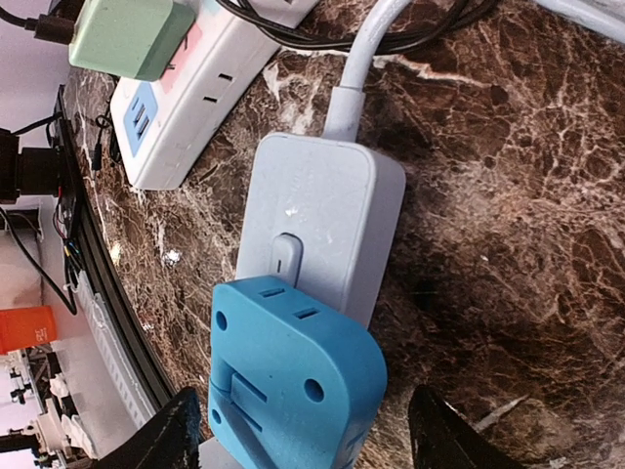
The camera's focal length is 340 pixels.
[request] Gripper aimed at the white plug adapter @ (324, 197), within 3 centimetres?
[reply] no
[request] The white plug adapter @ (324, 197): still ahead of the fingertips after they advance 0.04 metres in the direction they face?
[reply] no
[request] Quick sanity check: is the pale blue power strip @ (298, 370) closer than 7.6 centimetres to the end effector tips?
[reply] yes
